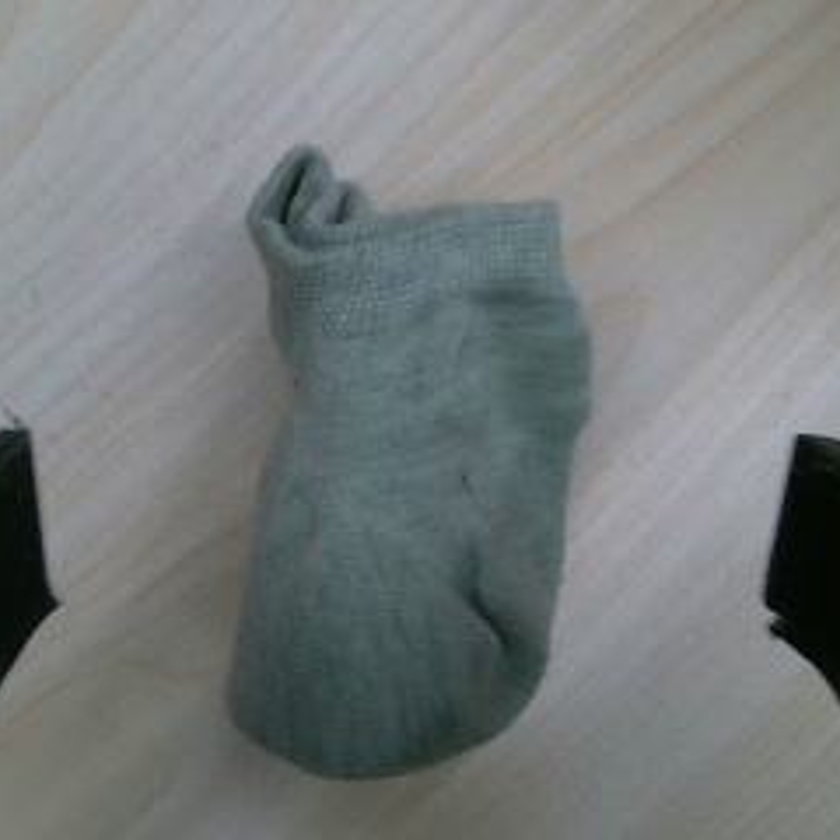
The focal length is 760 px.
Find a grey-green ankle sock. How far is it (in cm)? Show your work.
Pixel: (407, 474)
Edges: (399, 770), (424, 211)
Apparent span = sqrt((424 - 399)**2 + (770 - 211)**2) = 560 px
Real span ~ 8.0 cm
Distance = focal length * real span / apparent span = 760 * 8.0 / 560 = 10.9 cm
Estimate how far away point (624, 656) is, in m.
0.145
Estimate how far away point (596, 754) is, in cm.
14.4
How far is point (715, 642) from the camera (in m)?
0.145
